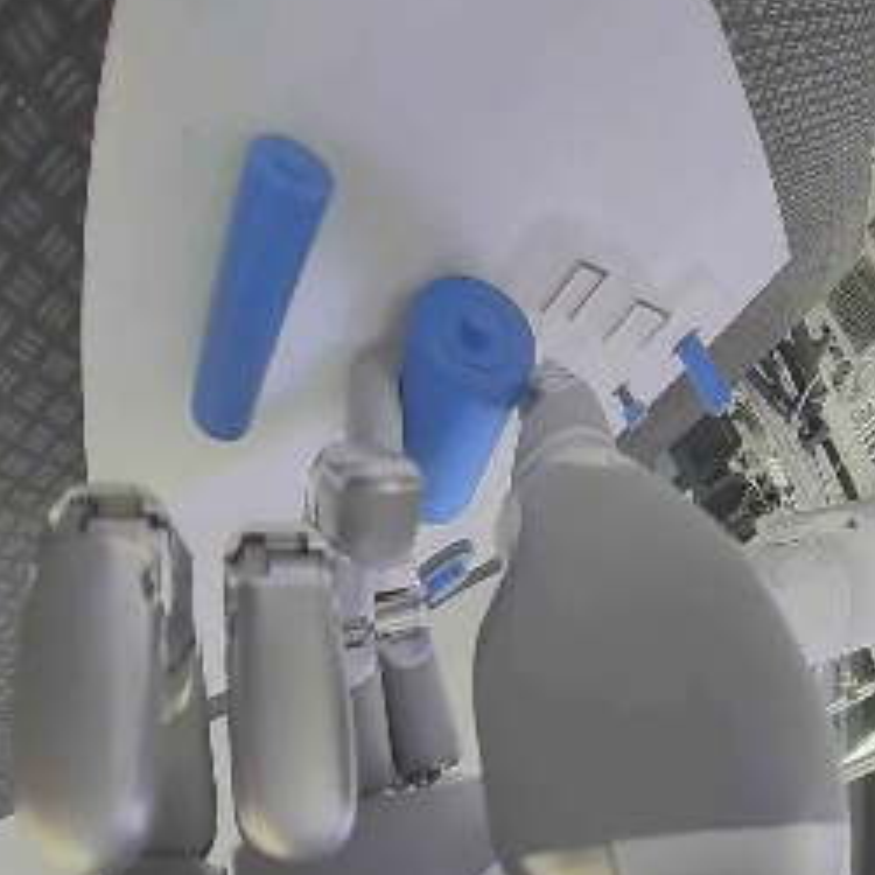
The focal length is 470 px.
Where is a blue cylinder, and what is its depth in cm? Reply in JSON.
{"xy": [281, 197], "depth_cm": 6.1}
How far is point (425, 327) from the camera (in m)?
0.109
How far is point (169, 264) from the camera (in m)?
0.070
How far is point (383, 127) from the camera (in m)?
0.075
